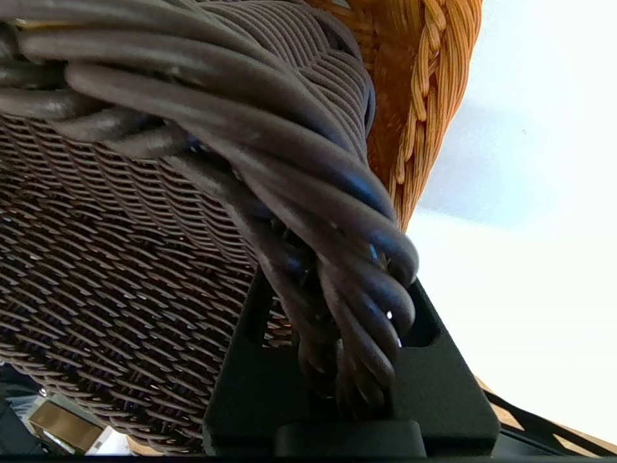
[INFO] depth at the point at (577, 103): 256 mm
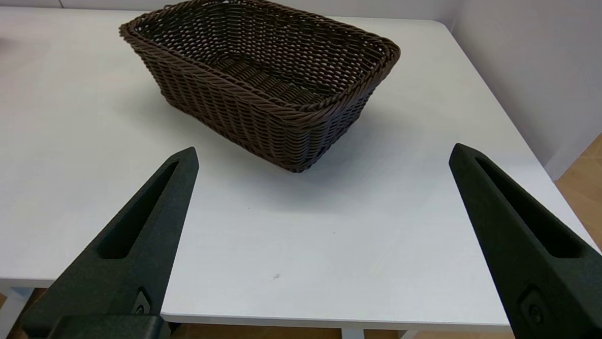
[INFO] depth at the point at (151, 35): 410 mm
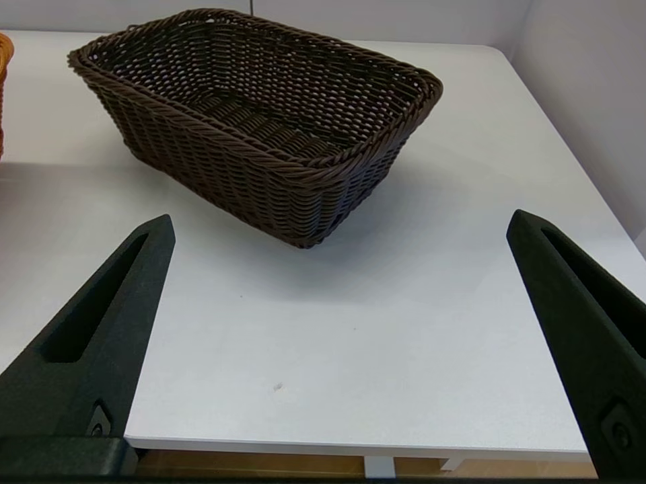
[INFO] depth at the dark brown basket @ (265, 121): 483 mm
